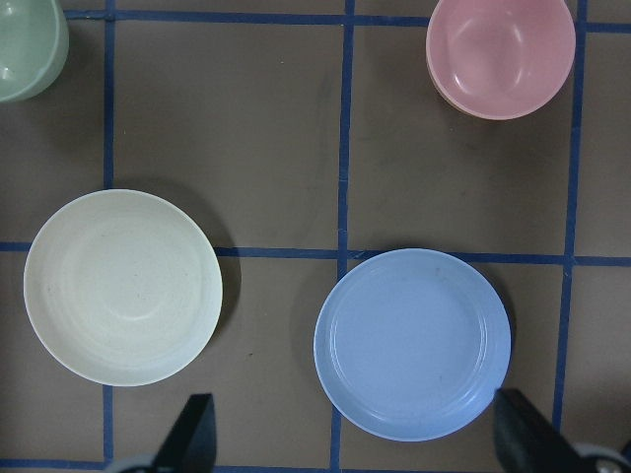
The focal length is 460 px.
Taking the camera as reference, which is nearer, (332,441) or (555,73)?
(555,73)

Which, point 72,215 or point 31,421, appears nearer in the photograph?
point 72,215

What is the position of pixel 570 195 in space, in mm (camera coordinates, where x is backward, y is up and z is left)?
(-482, 40, -264)

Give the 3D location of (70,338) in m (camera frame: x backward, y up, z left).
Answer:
(-0.479, -0.111, 0.264)

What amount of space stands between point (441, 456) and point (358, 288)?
211 millimetres

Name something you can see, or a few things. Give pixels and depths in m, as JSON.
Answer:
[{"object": "cream plate", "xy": [123, 286], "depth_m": 0.482}, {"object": "blue plate", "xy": [413, 343], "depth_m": 0.489}]

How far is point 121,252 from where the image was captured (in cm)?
48.0

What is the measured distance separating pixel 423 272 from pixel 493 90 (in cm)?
20.1

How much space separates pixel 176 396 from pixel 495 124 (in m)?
0.448

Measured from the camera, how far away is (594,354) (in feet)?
1.615

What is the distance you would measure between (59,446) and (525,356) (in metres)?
0.519

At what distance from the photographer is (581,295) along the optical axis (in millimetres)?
489

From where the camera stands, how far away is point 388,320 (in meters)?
0.487

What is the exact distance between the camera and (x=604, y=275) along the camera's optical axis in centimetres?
48.7

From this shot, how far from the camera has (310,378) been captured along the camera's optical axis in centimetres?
49.4

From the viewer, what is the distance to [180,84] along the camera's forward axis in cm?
47.6

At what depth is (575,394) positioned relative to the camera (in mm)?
495
